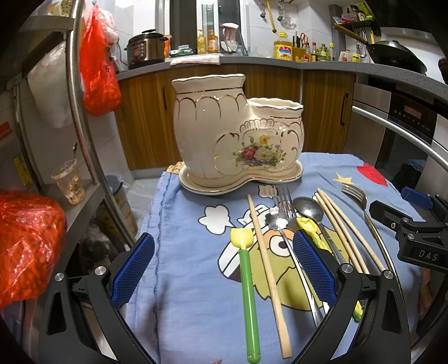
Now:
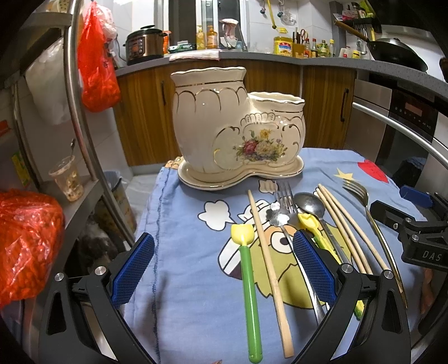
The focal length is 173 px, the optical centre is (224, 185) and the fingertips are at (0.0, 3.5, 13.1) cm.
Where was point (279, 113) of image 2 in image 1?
[278, 119]
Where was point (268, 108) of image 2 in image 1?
[267, 114]
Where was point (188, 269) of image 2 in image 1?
[188, 271]
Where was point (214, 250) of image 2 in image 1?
[214, 253]
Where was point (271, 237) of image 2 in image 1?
[270, 241]
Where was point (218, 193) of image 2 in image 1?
[218, 198]
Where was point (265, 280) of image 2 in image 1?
[264, 282]
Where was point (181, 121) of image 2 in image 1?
[182, 128]
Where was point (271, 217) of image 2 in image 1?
[270, 221]
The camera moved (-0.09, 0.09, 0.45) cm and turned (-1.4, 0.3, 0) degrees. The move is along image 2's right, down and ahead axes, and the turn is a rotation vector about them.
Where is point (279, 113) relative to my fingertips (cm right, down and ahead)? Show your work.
Same point in image 1: (278, 119)
Lens distortion: too large to triangulate
Depth ≈ 17.6 cm
Right of the camera ≈ 6.3 cm
Down from the camera ≈ -8.0 cm
From the fingertips = (right, down, depth) − fingertips = (6.3, -8.0, 17.6) − (0.0, 3.5, 13.1) = (6.3, -11.5, 4.5) cm
Is that point where the fingertips would close? no
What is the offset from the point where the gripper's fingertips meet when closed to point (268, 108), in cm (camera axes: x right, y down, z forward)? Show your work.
Same point in image 1: (267, 114)
Lens distortion: small
With the camera's turn undone = (267, 114) rotated by (1.4, -0.3, 0) degrees = (266, 109)
Parallax in x = 266 − 268 = -2 px, too small to triangulate
Depth ≈ 17.7 cm
Right of the camera ≈ 5.0 cm
Down from the camera ≈ -8.6 cm
From the fingertips = (right, down, depth) − fingertips = (5.0, -8.6, 17.7) − (0.0, 3.5, 13.1) = (5.0, -12.1, 4.6) cm
Is that point where the fingertips would close? no
